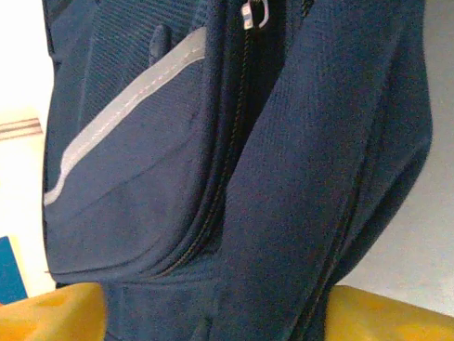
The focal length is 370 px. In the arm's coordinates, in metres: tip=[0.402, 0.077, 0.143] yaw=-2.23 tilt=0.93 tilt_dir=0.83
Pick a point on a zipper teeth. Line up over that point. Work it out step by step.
Zipper teeth: at (246, 39)
Spot straight below the gripper: (440, 178)
Offset right in the image ≈ -0.026 m
Offset up in the image ≈ 0.062 m
Image right, in the arm's axes = (cos(yaw), sin(yaw)) = (cos(-2.23), sin(-2.23)) = (-0.612, -0.790)
Image up, in the arm's axes = (-sin(yaw), cos(yaw)) = (0.790, -0.612)
Move = offset right · image right + offset up · image up = -0.026 · (-0.612, -0.790) + 0.062 · (0.790, -0.612) = (0.065, -0.017) m
Goal = tip + move = (0.402, 0.077) + (0.065, -0.017) = (0.467, 0.060) m
Length of the move = √(0.065² + (-0.017)²) = 0.067 m
Lined up before the move (within 0.02 m)? 0.067 ≥ 0.02, so no
